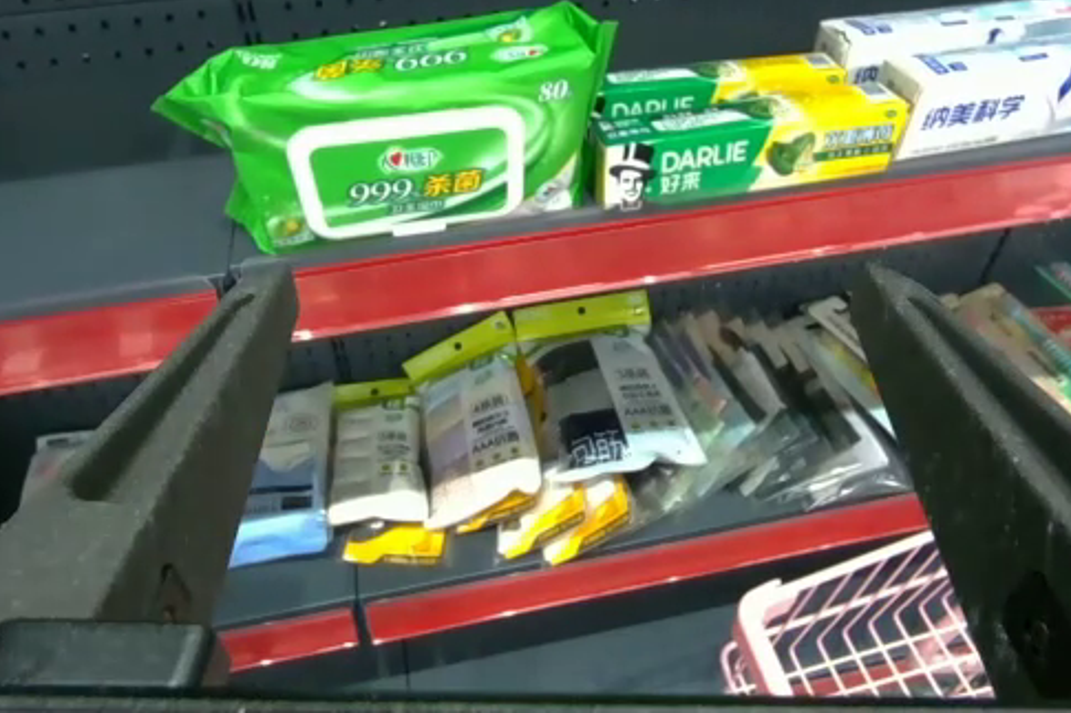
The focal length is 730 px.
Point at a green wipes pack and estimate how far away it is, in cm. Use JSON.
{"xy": [400, 131], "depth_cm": 35.5}
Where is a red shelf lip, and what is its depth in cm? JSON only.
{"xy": [822, 219], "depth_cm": 46.4}
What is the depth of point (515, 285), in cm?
44.0
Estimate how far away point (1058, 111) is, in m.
0.475
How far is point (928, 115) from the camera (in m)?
0.440
